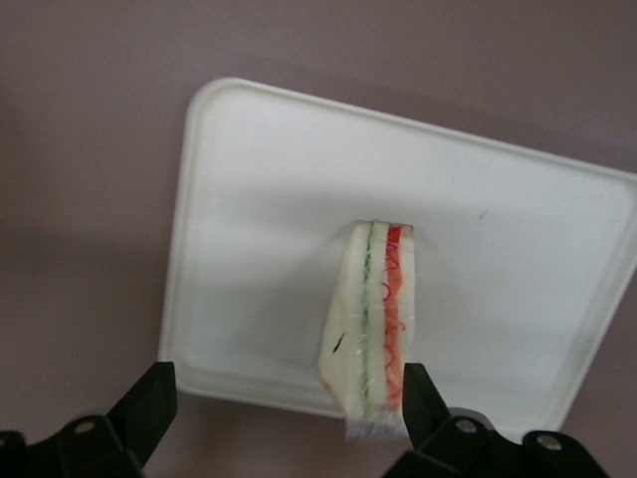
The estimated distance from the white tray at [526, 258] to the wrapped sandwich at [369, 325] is 16.0cm.
